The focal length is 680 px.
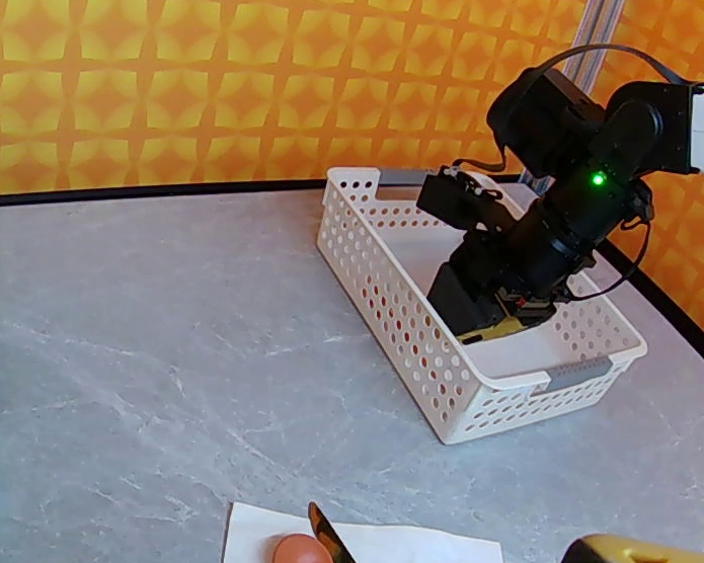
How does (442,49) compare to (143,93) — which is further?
(442,49)

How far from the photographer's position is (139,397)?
0.474 m

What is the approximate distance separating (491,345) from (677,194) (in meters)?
0.404

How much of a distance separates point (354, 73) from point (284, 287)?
0.910 ft

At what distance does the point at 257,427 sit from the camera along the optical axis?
0.488 m

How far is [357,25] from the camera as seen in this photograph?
711mm

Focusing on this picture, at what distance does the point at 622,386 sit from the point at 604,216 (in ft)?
0.906

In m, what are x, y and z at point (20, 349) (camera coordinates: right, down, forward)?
(-0.248, 0.055, 0.470)

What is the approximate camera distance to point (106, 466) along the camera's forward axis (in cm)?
41.8

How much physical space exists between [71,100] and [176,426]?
341mm

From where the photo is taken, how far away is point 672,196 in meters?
0.839

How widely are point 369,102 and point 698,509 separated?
0.578 meters

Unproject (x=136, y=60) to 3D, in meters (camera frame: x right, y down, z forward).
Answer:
(-0.204, -0.214, 0.609)

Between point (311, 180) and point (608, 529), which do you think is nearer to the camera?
point (608, 529)

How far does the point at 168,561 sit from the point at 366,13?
0.582 metres

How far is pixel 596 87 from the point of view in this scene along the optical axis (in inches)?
36.07

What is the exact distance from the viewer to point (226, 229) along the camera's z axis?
0.675 meters

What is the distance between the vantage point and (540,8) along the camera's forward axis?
0.826 metres

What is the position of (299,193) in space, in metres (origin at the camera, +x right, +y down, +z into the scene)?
(-0.059, -0.099, 0.769)

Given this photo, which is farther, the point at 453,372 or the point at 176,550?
the point at 453,372

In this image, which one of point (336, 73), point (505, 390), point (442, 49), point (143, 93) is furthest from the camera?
point (442, 49)

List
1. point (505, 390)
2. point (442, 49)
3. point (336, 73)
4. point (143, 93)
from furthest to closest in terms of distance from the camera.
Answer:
point (442, 49), point (336, 73), point (143, 93), point (505, 390)

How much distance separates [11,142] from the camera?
59.2 cm
